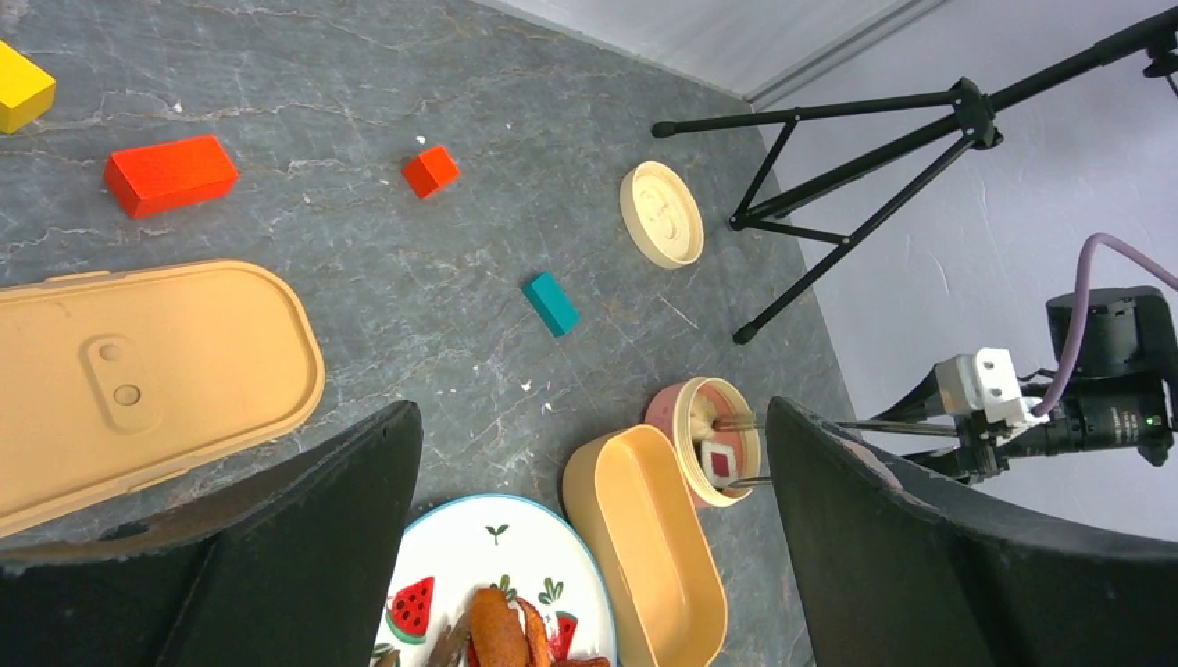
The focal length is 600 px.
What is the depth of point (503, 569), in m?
0.393
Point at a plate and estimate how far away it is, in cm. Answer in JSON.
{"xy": [492, 541], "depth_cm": 39.2}
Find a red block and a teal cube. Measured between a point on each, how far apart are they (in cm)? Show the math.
Red block: at (166, 177), depth: about 30.0 cm
Teal cube: at (542, 291), depth: about 48.2 cm
Offset across the image: about 17.9 cm
Depth offset = 48.2 - 30.0 = 18.2 cm
Total distance = sqrt(offset across the image^2 + depth offset^2) = sqrt(17.9^2 + 18.2^2) = 25.5 cm
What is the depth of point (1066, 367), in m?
0.431
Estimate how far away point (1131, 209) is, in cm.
70.1
